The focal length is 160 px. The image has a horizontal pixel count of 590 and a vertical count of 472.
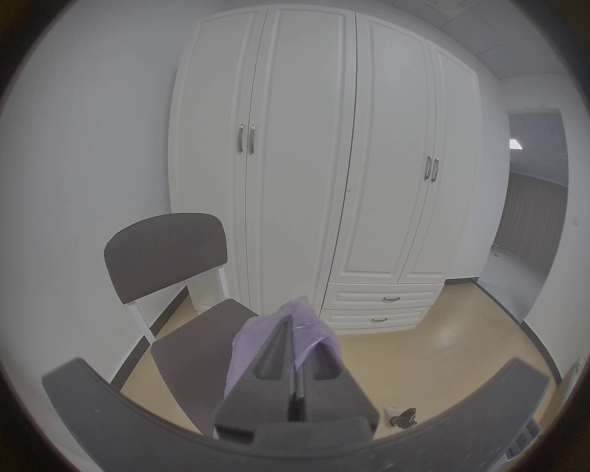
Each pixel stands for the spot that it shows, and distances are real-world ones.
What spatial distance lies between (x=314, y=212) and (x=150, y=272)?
1.960 ft

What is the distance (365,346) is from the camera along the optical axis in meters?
0.842

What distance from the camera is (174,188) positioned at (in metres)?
0.614

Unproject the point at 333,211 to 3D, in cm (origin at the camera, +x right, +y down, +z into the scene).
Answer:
(16.0, -10.4, 63.6)

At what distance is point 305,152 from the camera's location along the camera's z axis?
0.556 m

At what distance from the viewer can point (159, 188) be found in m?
0.741

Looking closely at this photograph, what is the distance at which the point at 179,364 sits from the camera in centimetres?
30.9

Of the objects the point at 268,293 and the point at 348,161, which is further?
the point at 268,293

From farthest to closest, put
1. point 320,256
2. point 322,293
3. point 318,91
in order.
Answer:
point 322,293
point 320,256
point 318,91

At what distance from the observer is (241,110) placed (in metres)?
0.498

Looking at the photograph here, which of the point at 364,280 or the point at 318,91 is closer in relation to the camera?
the point at 318,91

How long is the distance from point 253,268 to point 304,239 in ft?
0.945

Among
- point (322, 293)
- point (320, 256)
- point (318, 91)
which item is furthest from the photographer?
point (322, 293)

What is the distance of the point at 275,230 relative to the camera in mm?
674

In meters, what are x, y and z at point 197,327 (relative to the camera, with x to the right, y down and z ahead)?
(-0.330, 0.308, 0.445)

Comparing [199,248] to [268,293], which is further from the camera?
[268,293]

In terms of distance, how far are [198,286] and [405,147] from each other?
124.8cm

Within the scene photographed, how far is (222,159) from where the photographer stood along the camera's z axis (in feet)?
1.869

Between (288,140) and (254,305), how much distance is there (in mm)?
830

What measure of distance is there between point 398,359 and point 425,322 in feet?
1.657

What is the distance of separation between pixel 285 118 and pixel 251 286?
78.1cm

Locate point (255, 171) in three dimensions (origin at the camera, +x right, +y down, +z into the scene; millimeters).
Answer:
(-152, -257, 587)

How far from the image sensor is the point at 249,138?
0.536m
